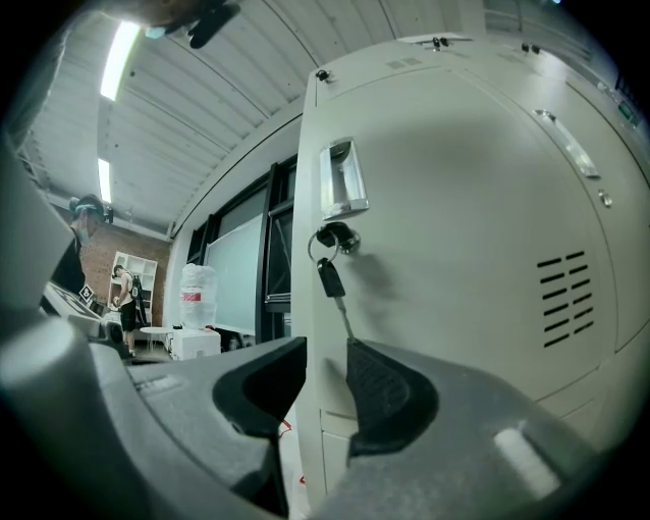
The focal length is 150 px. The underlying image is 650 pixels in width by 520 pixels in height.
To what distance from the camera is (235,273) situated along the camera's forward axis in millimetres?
1588

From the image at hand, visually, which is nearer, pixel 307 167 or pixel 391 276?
pixel 391 276

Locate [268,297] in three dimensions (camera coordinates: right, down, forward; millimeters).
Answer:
(-448, 295, 1159)

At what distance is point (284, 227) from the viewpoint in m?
1.386

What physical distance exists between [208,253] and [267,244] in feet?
5.684

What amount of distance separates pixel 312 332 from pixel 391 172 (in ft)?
0.537

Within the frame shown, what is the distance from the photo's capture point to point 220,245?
2005 mm

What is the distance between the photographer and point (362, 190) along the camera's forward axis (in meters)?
0.136

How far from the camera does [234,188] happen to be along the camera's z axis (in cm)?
190.4

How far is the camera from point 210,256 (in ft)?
7.027

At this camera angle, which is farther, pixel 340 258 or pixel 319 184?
pixel 319 184

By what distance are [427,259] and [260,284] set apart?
1.236 meters

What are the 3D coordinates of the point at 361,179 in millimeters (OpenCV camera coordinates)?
(35, -78, 138)

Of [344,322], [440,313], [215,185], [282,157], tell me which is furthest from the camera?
[215,185]

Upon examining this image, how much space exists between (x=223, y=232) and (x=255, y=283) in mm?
1459

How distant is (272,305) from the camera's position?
1.126m

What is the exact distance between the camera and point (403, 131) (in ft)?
0.426
